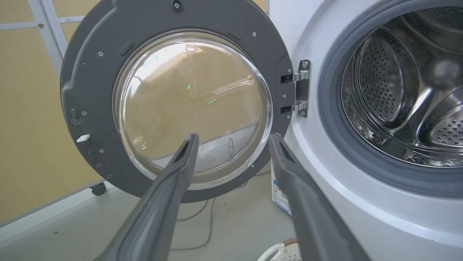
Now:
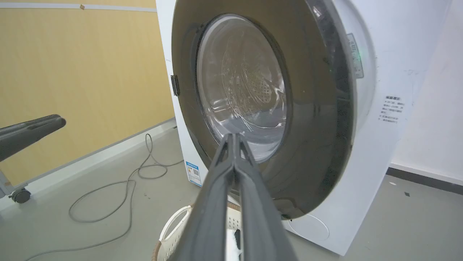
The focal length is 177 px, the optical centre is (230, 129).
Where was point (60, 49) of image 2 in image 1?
hidden
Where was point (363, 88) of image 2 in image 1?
out of view
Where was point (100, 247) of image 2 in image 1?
[181, 251]
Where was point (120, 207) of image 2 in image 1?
[202, 212]
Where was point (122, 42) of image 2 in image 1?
hidden
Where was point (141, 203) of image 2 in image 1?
[221, 212]
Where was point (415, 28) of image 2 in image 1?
out of view
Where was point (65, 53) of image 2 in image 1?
hidden
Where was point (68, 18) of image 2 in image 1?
hidden
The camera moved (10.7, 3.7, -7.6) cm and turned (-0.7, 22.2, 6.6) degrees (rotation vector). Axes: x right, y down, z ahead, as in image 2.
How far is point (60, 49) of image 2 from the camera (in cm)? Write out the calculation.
Match in image 1: hidden, so can't triangulate
Depth by eye ≈ 73.8 cm
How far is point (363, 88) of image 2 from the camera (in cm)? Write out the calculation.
Match in image 1: out of view, so can't triangulate
Depth by eye ≈ 32.0 cm
